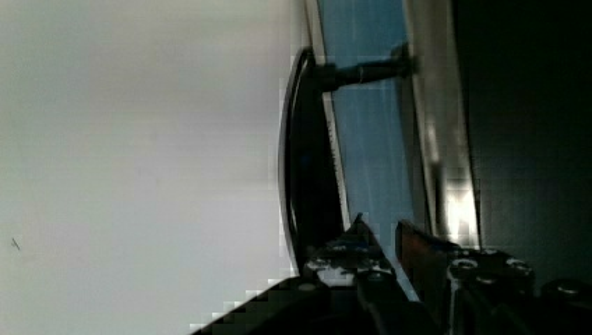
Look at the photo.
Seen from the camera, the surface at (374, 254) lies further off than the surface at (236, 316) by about 4.1 centimeters.
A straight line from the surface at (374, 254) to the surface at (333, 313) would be 3.3 centimeters long.
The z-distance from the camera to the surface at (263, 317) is 9.1 centimeters.
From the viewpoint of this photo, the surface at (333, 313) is 10.6 centimeters away.
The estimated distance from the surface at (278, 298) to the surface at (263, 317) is 1.0 centimeters.
